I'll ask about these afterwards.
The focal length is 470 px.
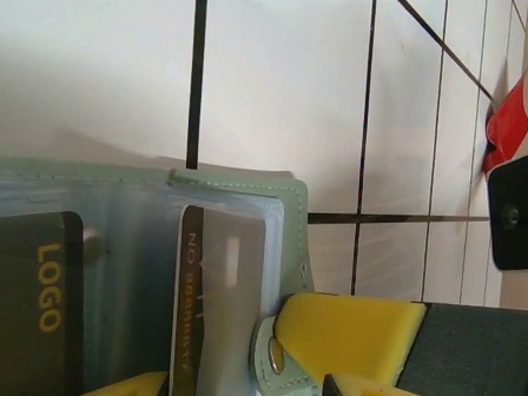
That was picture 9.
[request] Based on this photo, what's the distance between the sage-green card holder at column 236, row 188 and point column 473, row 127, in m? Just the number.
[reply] 0.282
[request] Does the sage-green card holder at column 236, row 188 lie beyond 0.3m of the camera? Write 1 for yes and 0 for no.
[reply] 0
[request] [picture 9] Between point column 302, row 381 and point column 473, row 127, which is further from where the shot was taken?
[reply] point column 473, row 127
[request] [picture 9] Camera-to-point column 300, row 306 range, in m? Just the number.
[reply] 0.134
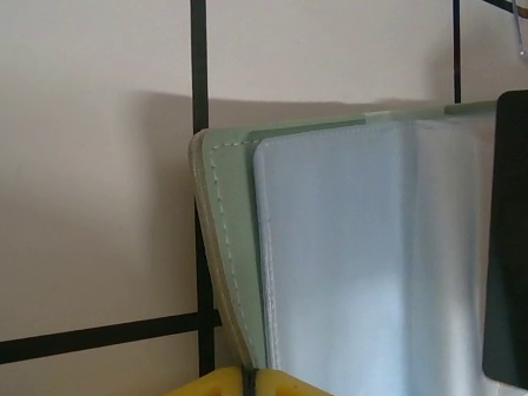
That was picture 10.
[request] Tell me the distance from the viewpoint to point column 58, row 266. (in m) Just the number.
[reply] 0.084
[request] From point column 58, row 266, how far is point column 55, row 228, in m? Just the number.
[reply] 0.007
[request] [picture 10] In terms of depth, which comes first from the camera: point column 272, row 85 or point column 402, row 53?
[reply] point column 272, row 85
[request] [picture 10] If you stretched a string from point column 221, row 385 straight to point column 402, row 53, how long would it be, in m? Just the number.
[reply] 0.112
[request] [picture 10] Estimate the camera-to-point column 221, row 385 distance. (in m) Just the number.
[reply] 0.081
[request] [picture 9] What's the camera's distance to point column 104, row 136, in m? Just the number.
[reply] 0.093
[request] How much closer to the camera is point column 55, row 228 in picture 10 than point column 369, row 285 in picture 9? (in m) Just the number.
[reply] 0.126
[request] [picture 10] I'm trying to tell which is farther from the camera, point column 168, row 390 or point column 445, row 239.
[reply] point column 445, row 239
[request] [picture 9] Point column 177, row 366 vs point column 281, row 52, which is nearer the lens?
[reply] point column 177, row 366
